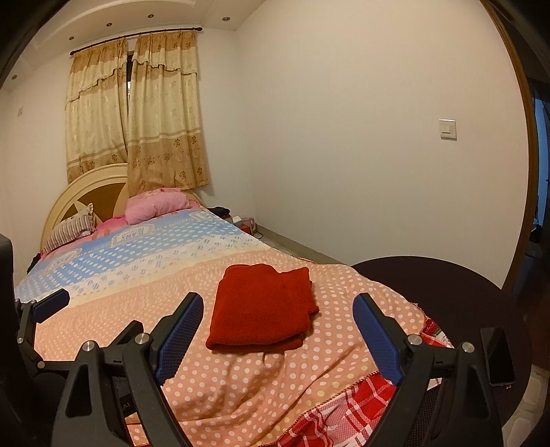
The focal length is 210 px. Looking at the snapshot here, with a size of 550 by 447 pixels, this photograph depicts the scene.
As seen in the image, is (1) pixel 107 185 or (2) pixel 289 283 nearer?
(2) pixel 289 283

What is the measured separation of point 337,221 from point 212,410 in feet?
4.886

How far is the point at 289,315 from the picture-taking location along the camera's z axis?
1.251ft

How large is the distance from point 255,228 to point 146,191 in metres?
1.330

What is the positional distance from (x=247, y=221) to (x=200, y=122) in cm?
126.9

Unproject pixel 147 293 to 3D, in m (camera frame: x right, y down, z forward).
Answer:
(-0.398, 0.175, 0.552)

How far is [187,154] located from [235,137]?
24.66 inches

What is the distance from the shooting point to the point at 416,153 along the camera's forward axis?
0.915 meters

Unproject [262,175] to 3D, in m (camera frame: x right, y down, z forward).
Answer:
(-0.146, -0.660, 2.189)

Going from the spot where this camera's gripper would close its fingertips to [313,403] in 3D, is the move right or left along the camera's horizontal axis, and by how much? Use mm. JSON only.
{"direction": "right", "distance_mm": 56}

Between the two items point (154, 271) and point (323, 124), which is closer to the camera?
point (154, 271)

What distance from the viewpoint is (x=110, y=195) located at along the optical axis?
5.094 feet

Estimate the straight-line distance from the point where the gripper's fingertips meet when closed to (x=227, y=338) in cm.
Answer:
29.3

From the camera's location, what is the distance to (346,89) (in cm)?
109.9

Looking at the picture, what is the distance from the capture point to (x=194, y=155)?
198.5 centimetres

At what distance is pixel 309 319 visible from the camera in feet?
1.260

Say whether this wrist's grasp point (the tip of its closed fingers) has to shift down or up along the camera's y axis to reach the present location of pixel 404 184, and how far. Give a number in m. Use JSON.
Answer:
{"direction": "up", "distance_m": 0.347}

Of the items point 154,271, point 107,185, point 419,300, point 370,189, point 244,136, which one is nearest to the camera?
point 419,300

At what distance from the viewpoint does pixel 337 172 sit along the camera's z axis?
1.420 metres

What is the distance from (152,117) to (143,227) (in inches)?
48.56

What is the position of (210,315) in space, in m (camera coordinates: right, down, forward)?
(-0.156, 0.184, 0.459)

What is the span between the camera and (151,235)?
1066 mm

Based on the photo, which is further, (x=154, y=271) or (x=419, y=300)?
(x=154, y=271)

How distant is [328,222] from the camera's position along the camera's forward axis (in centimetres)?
164.1

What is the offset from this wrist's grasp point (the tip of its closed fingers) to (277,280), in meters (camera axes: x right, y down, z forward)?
(0.003, 0.063, 0.356)

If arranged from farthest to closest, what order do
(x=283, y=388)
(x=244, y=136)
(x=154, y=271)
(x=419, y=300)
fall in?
(x=244, y=136), (x=154, y=271), (x=419, y=300), (x=283, y=388)

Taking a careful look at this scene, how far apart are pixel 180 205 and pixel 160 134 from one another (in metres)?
0.861
